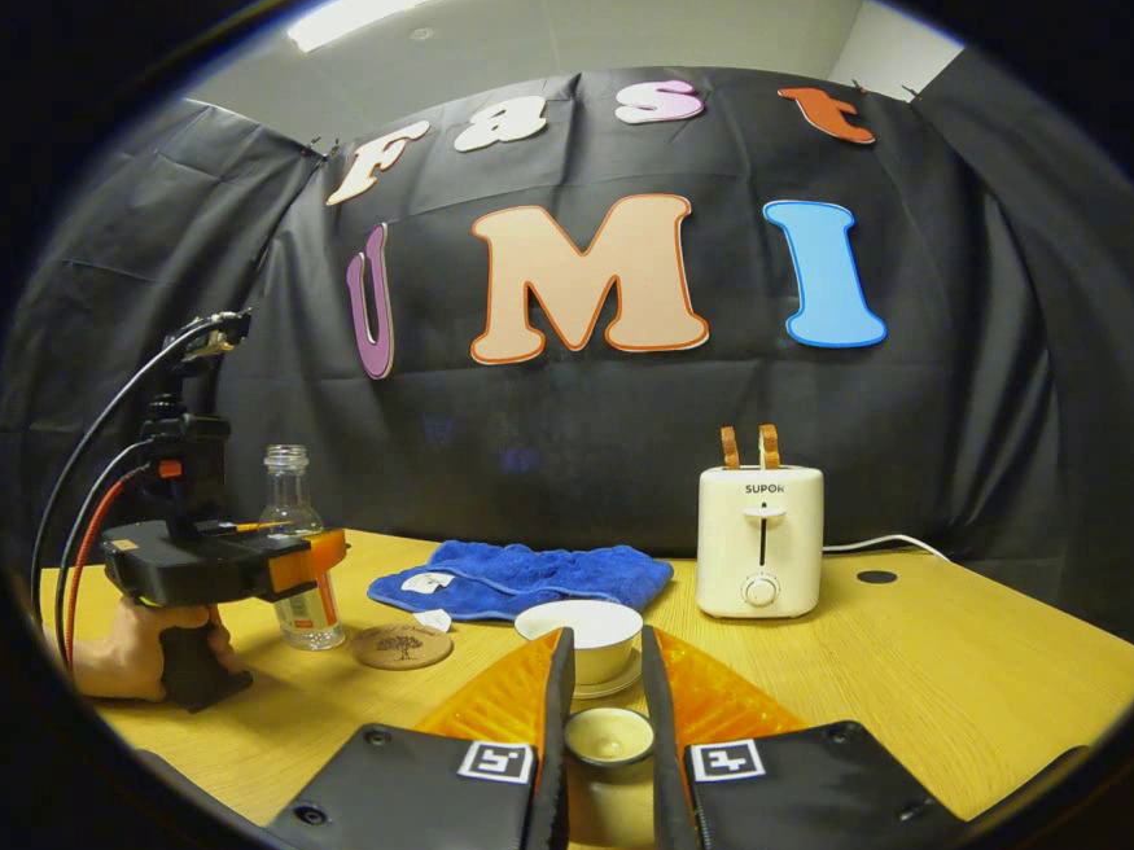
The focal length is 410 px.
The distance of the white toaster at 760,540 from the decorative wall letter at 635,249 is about 52.4 cm.
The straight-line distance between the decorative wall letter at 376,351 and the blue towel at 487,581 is 52.6 cm.
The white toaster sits 36.7 cm from the camera.
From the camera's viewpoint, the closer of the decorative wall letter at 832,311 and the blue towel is the blue towel.
